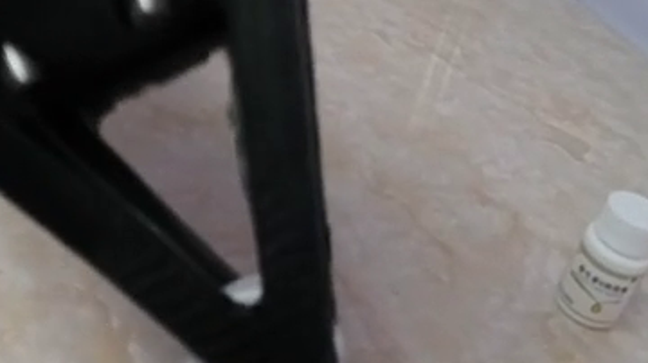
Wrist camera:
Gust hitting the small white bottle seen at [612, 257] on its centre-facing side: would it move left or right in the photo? right
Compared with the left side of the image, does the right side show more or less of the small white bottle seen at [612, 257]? more
